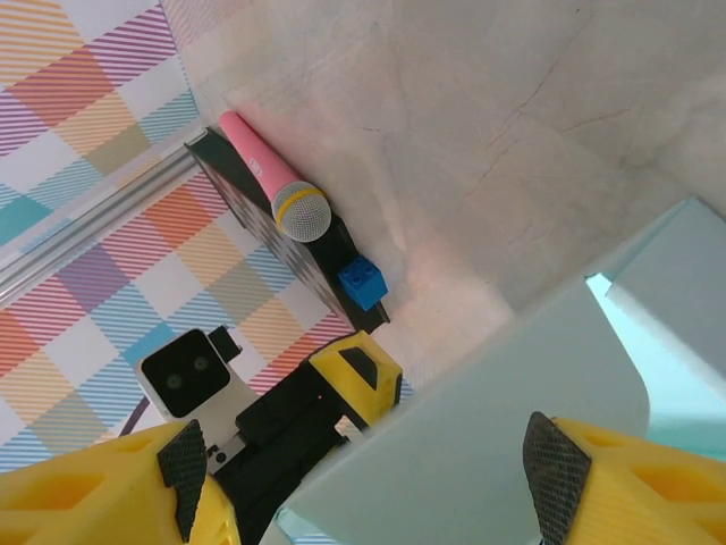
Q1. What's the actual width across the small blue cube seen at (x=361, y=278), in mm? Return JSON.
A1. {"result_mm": 49}

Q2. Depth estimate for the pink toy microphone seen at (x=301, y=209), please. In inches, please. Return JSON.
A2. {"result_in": 15.6}

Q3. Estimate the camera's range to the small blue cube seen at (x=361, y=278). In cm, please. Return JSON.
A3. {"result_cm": 43.5}

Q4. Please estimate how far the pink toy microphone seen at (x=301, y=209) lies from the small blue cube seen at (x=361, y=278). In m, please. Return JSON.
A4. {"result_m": 0.091}

